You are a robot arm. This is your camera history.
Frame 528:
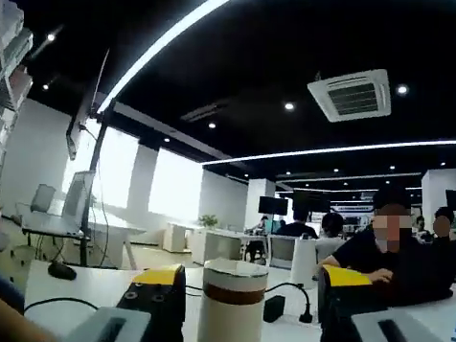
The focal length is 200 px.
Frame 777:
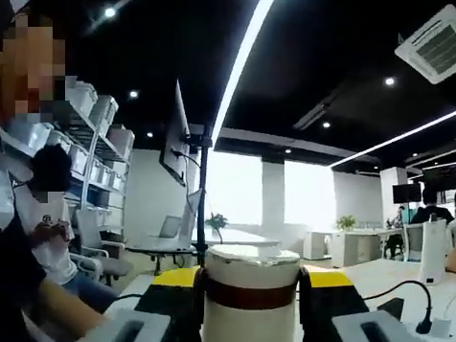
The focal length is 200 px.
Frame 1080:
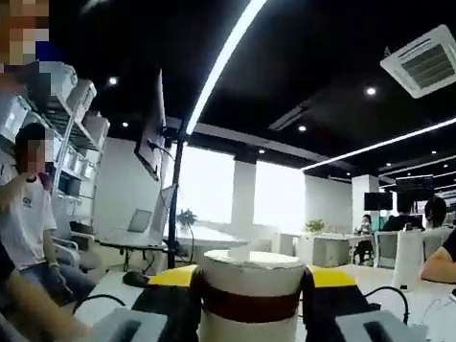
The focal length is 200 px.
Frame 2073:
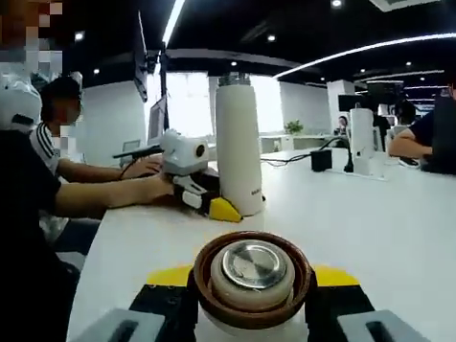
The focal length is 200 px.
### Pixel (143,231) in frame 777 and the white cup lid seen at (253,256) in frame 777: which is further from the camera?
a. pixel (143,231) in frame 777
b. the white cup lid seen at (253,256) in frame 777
a.

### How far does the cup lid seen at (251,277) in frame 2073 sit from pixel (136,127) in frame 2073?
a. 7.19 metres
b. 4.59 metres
b.

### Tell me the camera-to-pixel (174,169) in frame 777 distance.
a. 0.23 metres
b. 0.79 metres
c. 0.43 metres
b.

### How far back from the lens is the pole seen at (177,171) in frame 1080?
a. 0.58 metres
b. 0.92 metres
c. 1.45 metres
b.

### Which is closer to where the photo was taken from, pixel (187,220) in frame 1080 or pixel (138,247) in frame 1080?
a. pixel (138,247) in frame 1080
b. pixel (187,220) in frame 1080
a.

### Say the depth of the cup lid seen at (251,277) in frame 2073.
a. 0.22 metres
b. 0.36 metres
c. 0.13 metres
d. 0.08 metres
d.

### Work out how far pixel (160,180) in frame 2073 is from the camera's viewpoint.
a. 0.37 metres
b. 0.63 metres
a.

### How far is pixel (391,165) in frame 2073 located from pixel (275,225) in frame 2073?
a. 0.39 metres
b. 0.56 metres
b.

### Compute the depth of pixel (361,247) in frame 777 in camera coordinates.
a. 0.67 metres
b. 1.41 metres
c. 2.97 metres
c.

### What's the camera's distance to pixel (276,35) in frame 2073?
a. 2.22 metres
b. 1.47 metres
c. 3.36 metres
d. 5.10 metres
c.

